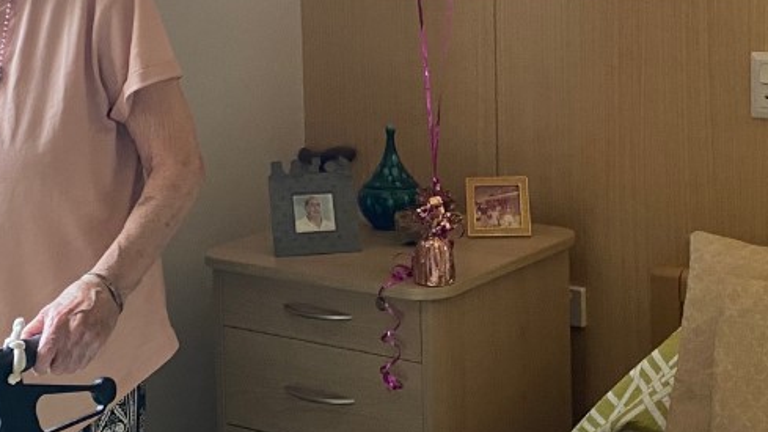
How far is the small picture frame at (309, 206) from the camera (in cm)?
262.1
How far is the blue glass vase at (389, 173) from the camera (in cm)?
277.5
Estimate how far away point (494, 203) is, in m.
2.717
